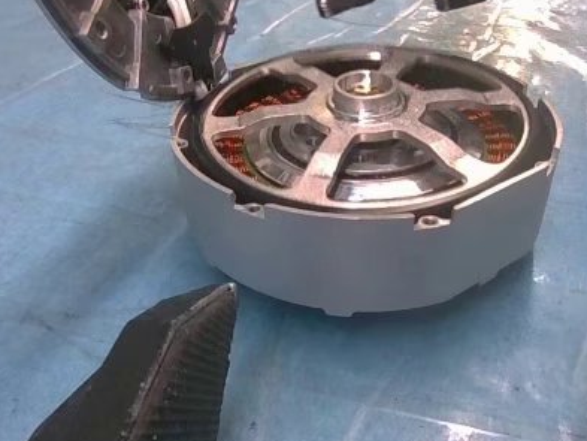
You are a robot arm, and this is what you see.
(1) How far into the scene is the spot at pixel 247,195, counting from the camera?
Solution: Approx. 12.4 centimetres.
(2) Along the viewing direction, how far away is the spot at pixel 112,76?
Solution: Approx. 13.2 centimetres.
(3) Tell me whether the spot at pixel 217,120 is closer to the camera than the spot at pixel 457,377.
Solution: No.
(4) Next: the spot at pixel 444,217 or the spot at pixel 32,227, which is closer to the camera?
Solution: The spot at pixel 444,217.
